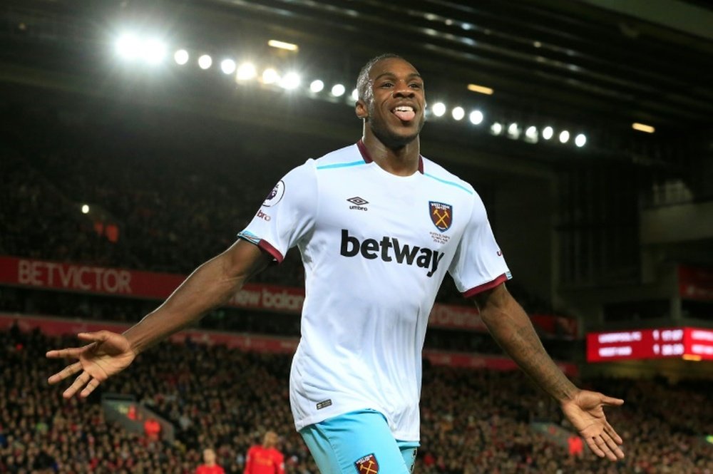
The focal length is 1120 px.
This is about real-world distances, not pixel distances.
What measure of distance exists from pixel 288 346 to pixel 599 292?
12.4m

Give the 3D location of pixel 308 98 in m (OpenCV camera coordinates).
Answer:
(-1.31, -3.78, 30.41)

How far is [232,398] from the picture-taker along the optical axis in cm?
2628

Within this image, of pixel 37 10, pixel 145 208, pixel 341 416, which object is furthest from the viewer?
pixel 145 208

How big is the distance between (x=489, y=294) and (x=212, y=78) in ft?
79.2

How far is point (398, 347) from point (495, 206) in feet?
124

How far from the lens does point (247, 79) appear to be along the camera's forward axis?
28.5 metres

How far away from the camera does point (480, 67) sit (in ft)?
101

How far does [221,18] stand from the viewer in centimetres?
2825

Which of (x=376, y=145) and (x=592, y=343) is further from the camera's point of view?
(x=592, y=343)

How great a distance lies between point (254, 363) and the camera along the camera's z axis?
2962 cm

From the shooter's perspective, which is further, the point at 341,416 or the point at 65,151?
the point at 65,151

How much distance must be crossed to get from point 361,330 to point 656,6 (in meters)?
22.9

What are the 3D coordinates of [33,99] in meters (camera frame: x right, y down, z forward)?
(-9.48, -4.04, 32.78)

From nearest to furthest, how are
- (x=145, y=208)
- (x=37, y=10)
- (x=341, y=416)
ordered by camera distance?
(x=341, y=416)
(x=37, y=10)
(x=145, y=208)

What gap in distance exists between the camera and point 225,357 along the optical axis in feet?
95.2

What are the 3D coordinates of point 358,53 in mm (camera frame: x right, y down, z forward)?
(66, -4846, 29562)

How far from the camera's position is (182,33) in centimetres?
2767

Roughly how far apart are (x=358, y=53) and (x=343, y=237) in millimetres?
25541

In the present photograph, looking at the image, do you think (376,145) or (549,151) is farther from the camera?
(549,151)

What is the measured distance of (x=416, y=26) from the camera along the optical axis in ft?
90.0

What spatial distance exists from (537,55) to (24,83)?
13969 millimetres

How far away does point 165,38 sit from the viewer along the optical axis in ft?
88.2
